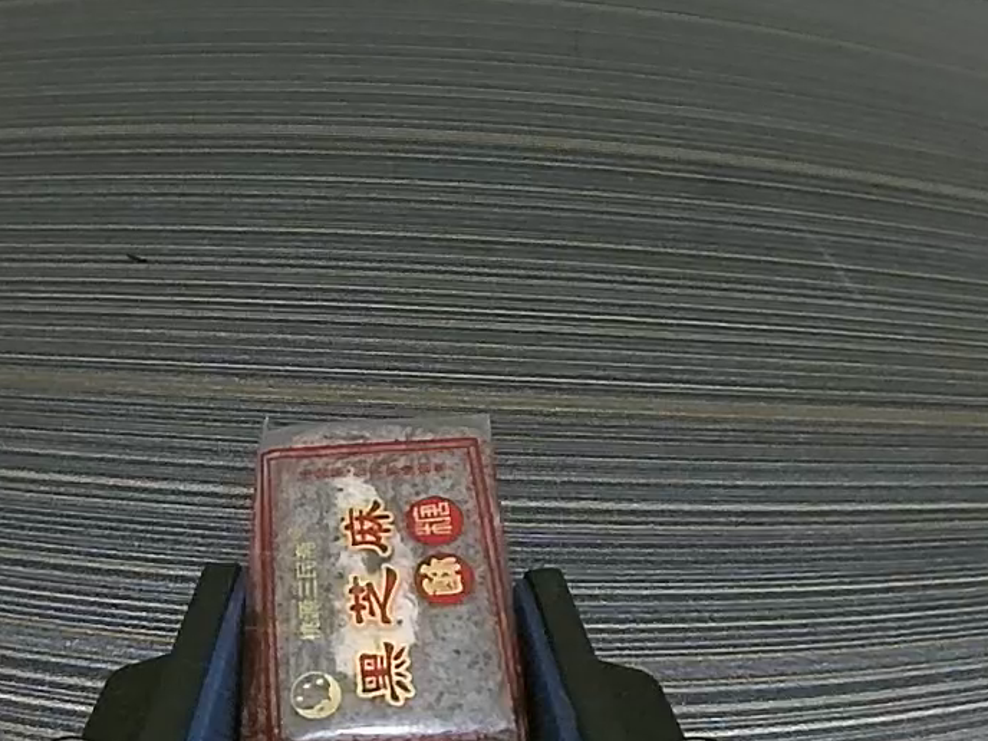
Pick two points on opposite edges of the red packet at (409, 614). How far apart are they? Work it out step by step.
Actual size ≈ 3.2 cm
Endpoints: (250, 619), (509, 611)
Apparent size = √((509 - 250)² + (619 - 611)²) = 259 px
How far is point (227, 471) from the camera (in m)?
0.151
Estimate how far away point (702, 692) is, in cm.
12.7
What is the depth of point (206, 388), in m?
0.163
